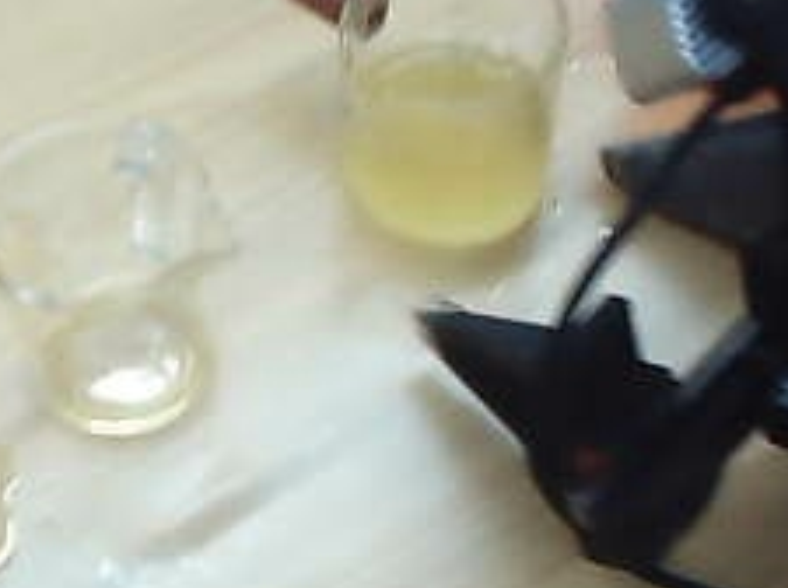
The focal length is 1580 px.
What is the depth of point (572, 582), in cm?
39.2
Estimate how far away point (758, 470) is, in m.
0.407
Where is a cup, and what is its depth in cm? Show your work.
Pixel: (92, 222)
Opposite edges: (21, 318), (222, 217)
Span in pixels = √((222 − 21)² + (318 − 217)²) = 225 px
Actual span ≈ 6.5 cm
Depth = focal length × actual span / span in pixels = 1580 × 6.5 / 225 = 45.6 cm
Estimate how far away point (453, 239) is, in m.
0.450
